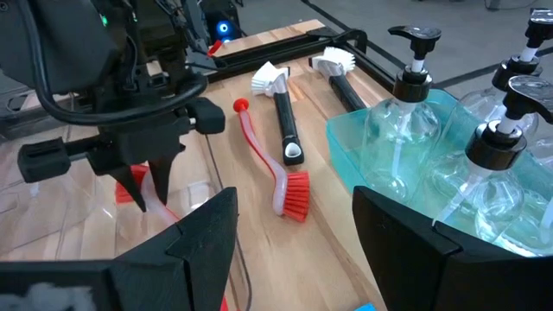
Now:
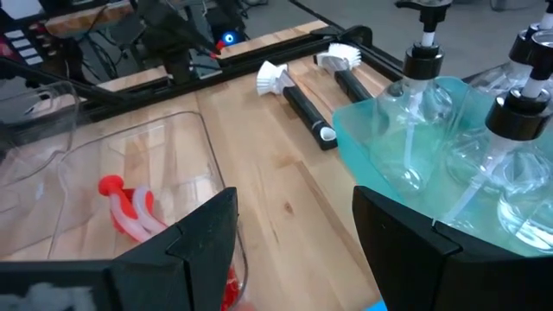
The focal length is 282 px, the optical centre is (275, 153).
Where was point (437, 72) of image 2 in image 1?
[425, 95]
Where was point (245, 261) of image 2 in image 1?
[243, 263]
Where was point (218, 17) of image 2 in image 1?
[212, 6]
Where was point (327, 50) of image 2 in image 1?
[322, 53]
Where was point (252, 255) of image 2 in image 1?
[246, 259]
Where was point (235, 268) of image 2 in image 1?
[232, 270]
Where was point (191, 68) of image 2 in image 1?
[186, 67]
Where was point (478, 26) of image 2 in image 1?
[471, 24]
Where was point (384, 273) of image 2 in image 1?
on the gripper
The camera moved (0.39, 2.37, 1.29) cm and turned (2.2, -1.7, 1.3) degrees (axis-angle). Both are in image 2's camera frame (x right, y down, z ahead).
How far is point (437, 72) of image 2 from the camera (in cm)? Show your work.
Match in image 1: (425, 95)
Lens distortion: small
Corrected for the turn = (425, 95) rotated by (-2.2, 1.7, -1.3) degrees = (433, 102)
Parallax in y = 102 - 72 = 30 px
Pixels from centre = 102 - 153 = -51 px
Depth = (focal length * move down - pixels from centre * move ahead) / parallax = (282 * 2.37 - (-51) * 1.29) / 30 = (668.34 - (-65.79)) / 30 = 734.13 / 30 = 24.5 cm
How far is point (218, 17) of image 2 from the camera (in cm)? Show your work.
Match in image 1: (212, 6)
Lens distortion: small
Corrected for the turn = (212, 6) rotated by (-2.2, 1.7, -1.3) degrees = (219, 22)
Parallax in y = 22 - 17 = 5 px, too small to triangulate
Depth ~ 209.4 cm
